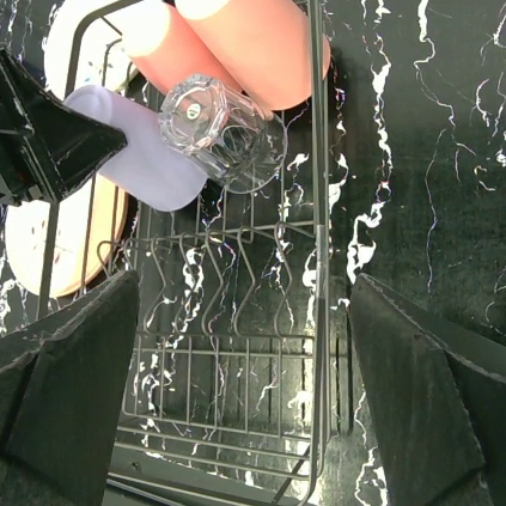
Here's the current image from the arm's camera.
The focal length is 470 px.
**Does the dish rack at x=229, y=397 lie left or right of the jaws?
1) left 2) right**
1)

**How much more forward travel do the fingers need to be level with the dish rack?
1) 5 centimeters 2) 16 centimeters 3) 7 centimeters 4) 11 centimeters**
3)

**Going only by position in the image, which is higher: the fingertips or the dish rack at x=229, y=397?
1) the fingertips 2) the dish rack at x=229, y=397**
1)

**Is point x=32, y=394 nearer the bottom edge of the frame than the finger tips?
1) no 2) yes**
2)

